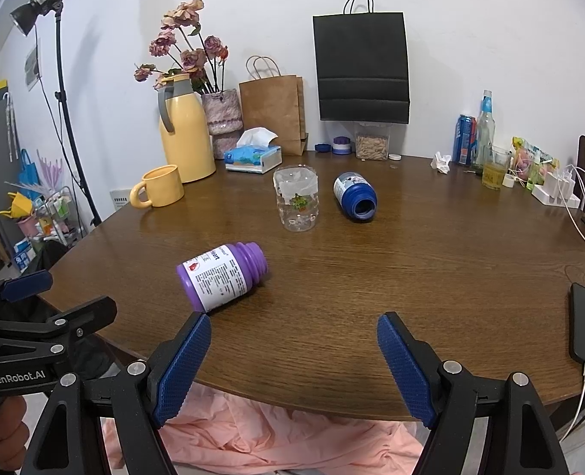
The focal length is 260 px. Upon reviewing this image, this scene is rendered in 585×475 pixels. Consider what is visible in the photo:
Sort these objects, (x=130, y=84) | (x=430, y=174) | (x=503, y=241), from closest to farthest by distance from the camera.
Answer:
(x=503, y=241)
(x=430, y=174)
(x=130, y=84)

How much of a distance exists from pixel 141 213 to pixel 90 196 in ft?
1.824

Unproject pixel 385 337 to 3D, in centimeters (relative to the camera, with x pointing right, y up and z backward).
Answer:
(4.0, -4.2, -10.2)

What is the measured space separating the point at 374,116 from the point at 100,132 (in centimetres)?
134.7

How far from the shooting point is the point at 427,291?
0.294 metres

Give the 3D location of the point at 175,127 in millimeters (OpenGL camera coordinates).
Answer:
(-306, 288, -600)

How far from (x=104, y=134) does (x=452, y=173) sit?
5.086 ft

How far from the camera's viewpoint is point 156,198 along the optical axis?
1.839ft

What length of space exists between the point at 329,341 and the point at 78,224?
6.893ft

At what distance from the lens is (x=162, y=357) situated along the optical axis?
7.7 centimetres

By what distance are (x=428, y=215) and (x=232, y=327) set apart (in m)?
0.395

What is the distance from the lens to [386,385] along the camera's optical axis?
203 millimetres

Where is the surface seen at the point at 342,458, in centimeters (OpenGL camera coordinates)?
(5.8, -26.0, -22.5)

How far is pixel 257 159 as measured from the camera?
664 mm

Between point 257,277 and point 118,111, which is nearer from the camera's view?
point 257,277

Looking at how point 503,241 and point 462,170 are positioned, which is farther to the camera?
point 462,170

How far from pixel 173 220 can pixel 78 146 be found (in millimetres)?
1351

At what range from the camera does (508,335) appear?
0.701ft

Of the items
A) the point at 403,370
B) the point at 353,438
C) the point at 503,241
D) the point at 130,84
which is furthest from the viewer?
the point at 130,84

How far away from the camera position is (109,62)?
32.14 inches

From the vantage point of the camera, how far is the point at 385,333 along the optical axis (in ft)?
0.340

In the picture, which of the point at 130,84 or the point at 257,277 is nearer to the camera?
the point at 257,277

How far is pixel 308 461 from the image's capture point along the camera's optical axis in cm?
22.9
